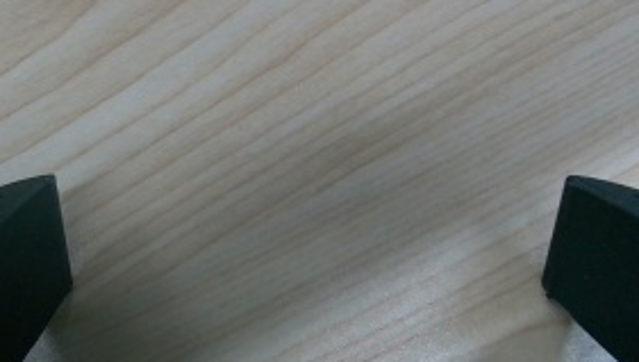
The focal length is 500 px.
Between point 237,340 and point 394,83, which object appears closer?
point 237,340

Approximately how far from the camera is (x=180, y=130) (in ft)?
0.40

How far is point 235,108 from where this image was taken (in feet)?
0.42

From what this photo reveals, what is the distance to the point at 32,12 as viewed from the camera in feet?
0.44

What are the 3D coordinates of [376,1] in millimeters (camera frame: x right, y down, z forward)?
(16, -53, 148)

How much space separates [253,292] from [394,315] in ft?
0.10

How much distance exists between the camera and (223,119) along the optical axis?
0.13 m

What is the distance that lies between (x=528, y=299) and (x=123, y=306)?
90 millimetres

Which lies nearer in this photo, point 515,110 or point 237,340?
point 237,340

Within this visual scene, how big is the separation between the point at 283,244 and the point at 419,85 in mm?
59

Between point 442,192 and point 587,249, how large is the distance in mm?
42

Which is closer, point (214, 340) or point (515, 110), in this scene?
point (214, 340)

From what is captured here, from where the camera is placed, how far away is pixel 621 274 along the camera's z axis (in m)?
0.08

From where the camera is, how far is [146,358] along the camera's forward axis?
0.327 feet

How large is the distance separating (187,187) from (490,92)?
84mm

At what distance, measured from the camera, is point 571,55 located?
0.15m

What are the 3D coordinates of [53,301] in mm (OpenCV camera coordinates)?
(-48, 22, 83)

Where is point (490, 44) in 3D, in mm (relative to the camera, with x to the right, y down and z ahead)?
(48, -39, 146)

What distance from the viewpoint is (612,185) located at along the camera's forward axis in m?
0.09

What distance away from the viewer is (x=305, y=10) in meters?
0.14
